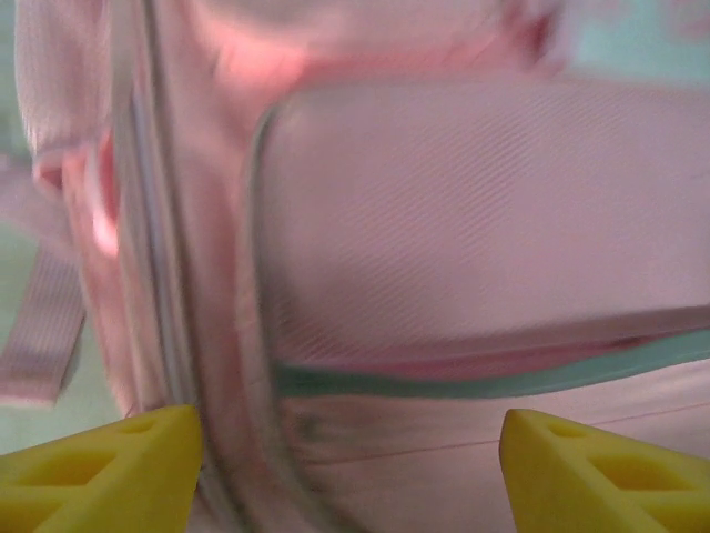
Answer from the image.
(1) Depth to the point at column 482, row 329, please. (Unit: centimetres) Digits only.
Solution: 13.2
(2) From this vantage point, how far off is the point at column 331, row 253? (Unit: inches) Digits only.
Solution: 5.0
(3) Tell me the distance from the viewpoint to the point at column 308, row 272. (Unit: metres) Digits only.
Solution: 0.127
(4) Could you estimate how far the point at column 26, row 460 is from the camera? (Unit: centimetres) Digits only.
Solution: 6.8
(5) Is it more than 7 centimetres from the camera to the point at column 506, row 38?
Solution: yep
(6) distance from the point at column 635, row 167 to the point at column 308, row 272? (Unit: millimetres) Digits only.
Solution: 124
